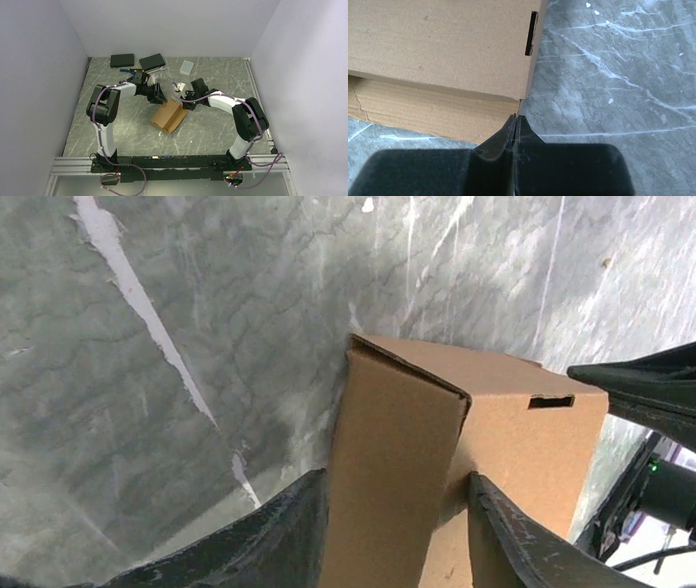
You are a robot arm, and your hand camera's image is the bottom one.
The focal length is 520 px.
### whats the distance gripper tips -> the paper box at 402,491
0.3 cm

